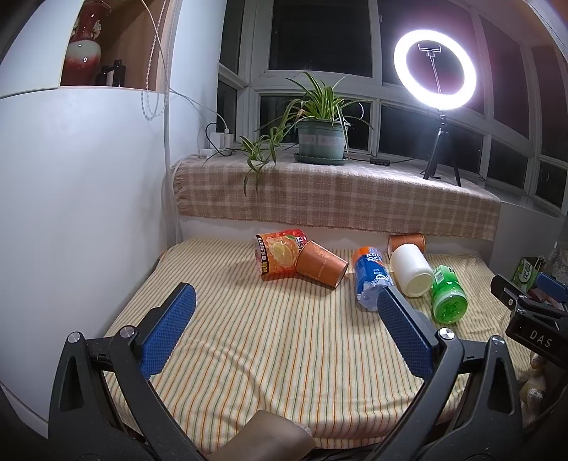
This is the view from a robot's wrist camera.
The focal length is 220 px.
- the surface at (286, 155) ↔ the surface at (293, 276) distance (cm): 38.7
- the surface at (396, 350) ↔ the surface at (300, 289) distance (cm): 20.6
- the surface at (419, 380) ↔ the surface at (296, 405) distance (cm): 16.8
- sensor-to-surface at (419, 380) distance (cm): 19.4
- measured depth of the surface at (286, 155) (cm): 64.9
